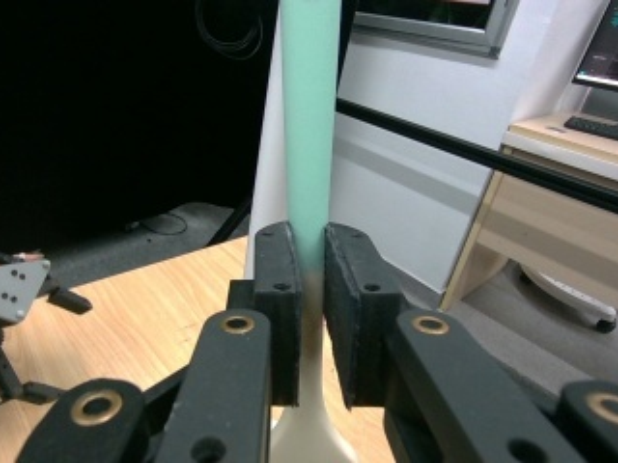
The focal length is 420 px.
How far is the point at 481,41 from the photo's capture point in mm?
1317

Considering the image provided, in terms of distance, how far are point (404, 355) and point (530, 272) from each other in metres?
2.027

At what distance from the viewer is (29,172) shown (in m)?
1.319

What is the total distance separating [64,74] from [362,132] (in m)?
1.107

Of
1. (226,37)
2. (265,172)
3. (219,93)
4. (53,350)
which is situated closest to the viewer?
(265,172)

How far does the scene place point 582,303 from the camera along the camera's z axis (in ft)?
5.683

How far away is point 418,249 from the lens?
170.1cm

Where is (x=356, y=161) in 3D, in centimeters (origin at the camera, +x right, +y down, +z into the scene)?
(19.6, -29.8, 180.5)

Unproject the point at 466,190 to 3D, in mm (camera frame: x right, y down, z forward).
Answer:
(541, -144, 1506)

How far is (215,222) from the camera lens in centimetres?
201.8

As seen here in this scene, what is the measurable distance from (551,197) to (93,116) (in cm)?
151.3

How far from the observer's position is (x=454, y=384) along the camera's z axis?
0.189 feet

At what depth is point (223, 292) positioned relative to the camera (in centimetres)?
60.6

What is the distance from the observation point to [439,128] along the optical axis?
149.7 cm

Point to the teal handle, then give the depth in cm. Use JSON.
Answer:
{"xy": [309, 124], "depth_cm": 8.7}

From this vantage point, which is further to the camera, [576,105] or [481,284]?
[481,284]

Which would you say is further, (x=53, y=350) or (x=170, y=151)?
(x=170, y=151)

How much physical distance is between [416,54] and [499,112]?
1.166ft
